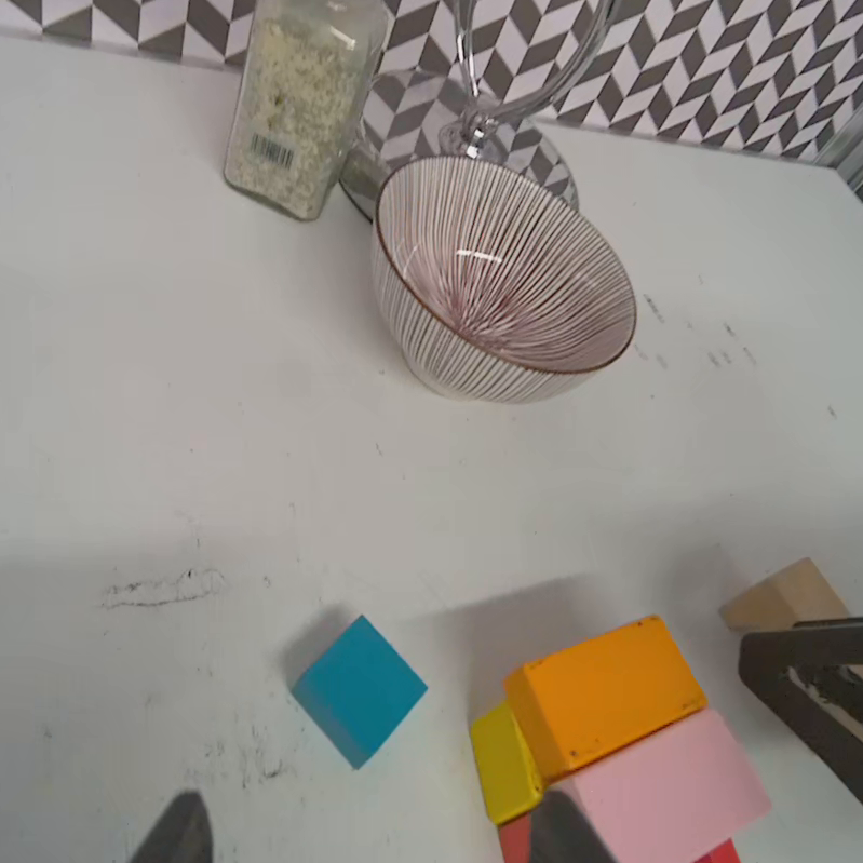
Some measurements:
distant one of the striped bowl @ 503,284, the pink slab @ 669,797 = the striped bowl
